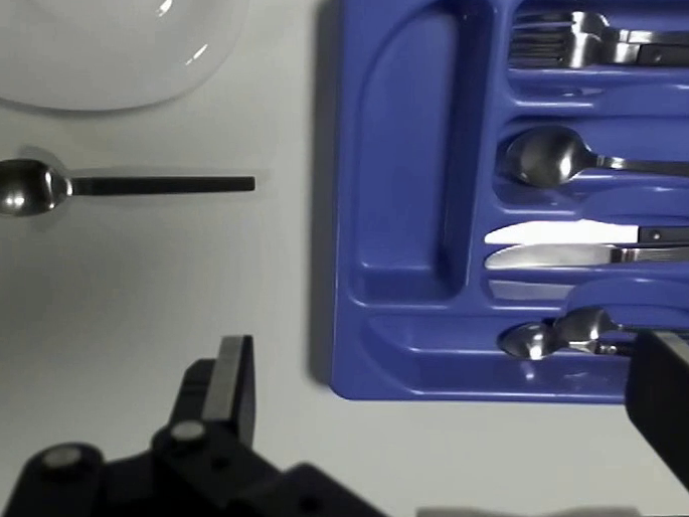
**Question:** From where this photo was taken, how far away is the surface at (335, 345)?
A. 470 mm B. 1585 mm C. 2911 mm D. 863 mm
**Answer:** A. 470 mm

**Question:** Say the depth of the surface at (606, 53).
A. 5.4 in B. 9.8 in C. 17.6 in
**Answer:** C. 17.6 in

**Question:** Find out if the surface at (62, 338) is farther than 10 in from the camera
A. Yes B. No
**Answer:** A. Yes

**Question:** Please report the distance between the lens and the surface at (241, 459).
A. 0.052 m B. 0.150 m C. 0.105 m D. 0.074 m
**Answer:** C. 0.105 m

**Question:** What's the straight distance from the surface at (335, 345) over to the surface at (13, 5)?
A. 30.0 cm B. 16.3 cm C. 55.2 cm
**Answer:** A. 30.0 cm

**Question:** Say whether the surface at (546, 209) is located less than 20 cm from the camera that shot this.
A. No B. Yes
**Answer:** A. No

